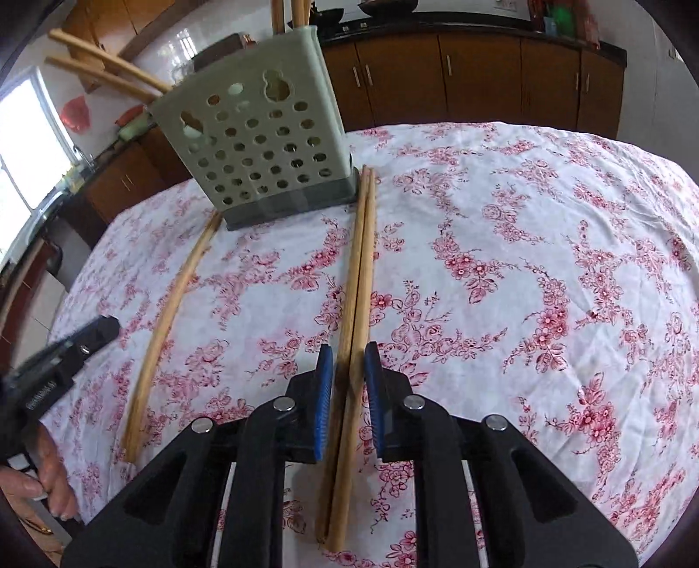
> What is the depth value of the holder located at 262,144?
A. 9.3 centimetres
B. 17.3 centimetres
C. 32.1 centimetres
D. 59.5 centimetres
B
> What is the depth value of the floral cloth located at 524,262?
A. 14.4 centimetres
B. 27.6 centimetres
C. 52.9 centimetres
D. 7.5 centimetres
A
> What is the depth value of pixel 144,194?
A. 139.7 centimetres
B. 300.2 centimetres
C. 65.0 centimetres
A
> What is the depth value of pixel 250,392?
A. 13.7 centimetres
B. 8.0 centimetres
A
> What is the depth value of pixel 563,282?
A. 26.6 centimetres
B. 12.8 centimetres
B
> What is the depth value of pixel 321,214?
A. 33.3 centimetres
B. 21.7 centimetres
B
